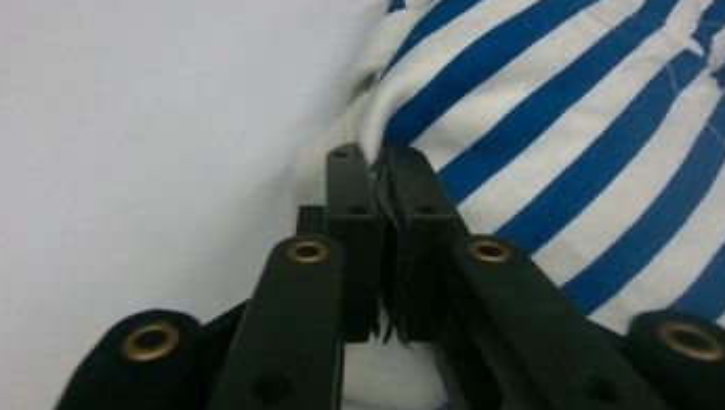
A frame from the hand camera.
Query: Nearer to camera: point (30, 381), or point (225, 11)?
Result: point (30, 381)
Query: Out of point (423, 160) and point (501, 272), which one is the farther away?
Result: point (423, 160)
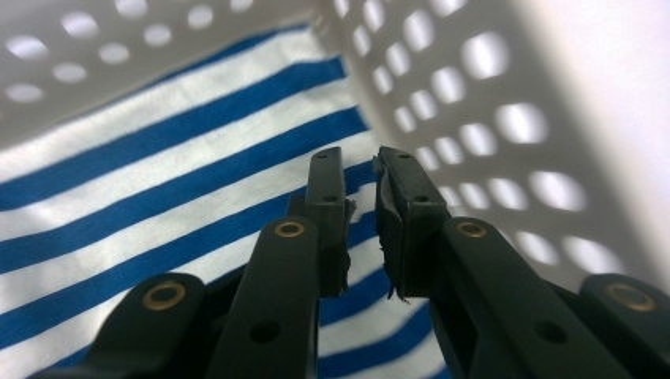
Query: Nearer to camera: point (229, 294), or point (40, 345)?
Result: point (229, 294)
Query: Out of point (632, 144) and point (457, 266), which one is the farther away?
Result: point (632, 144)
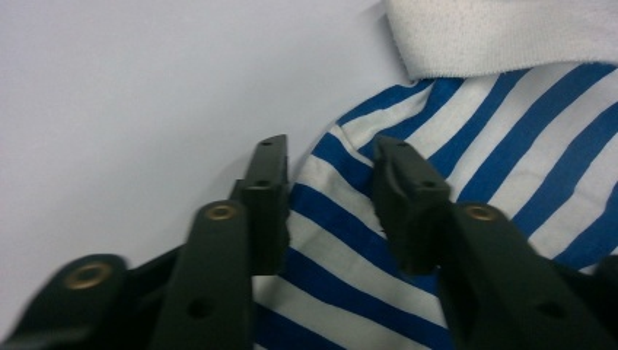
Query: Nearer to camera: point (229, 89), or point (408, 188)?
Result: point (408, 188)
Query: Out of point (29, 66) and point (551, 155), which one is the farther away?
Result: point (551, 155)
